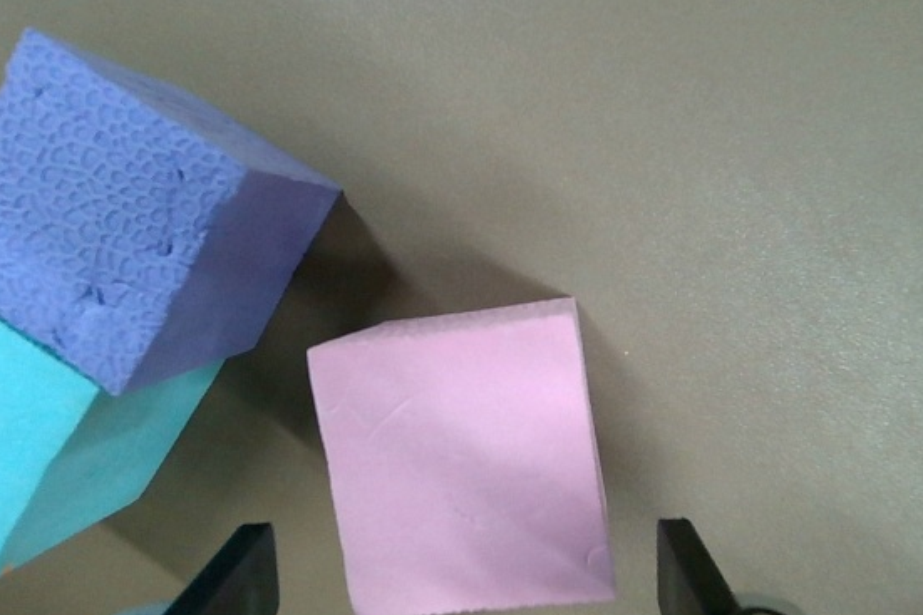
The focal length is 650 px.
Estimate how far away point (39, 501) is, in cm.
14.9
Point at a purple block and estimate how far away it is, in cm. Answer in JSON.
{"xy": [144, 232], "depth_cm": 13.3}
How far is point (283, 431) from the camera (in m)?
0.203
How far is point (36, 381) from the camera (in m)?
0.139
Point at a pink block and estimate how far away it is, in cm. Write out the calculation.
Position in the image: (461, 449)
Opposite edges: (331, 486), (595, 447)
Apparent size = sqrt((595 - 331)**2 + (486 - 447)**2) = 267 px
Physical size ~ 5.4 cm
Distance from the camera = focal length * physical size / apparent size = 650 * 5.4 / 267 = 13.1 cm
